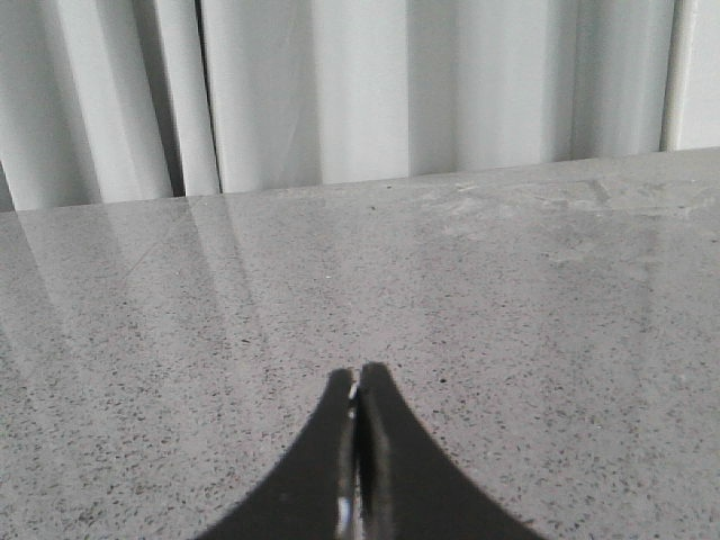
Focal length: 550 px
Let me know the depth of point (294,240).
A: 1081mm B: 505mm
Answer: B
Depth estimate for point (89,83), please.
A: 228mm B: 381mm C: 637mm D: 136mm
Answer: C
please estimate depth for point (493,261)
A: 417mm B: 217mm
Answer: A
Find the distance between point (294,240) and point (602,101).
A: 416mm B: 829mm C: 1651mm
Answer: A
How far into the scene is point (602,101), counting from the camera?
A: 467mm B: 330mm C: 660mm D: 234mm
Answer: C
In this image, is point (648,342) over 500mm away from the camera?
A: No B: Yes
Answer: A
